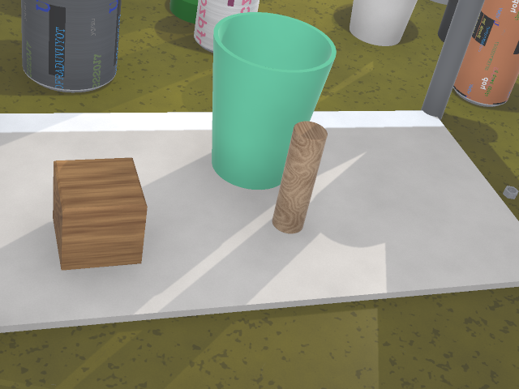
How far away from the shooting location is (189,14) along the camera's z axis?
742 millimetres

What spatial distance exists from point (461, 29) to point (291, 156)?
224 millimetres

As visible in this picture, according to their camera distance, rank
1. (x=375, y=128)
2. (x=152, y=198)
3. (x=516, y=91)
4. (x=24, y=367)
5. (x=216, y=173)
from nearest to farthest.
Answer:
(x=24, y=367) < (x=152, y=198) < (x=216, y=173) < (x=375, y=128) < (x=516, y=91)

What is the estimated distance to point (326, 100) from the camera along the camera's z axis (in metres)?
0.675

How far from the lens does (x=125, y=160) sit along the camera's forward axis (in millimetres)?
475

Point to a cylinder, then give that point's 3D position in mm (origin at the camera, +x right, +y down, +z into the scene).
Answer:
[299, 176], at (25, -11, 491)

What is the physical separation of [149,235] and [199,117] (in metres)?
0.146

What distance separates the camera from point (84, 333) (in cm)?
43.3

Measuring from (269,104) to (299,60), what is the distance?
0.219 ft

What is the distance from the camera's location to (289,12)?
2.632 ft

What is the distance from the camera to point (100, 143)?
0.564m

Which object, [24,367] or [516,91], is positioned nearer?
[24,367]

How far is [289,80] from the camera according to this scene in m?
0.487

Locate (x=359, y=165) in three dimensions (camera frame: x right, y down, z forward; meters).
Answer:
(0.075, -0.022, 0.597)

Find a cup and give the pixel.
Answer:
(263, 93)

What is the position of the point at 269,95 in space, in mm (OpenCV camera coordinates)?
(6, -62, 493)

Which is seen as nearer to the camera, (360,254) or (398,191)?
(360,254)

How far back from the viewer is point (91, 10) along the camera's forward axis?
0.578 metres

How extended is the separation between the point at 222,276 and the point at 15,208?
137 millimetres
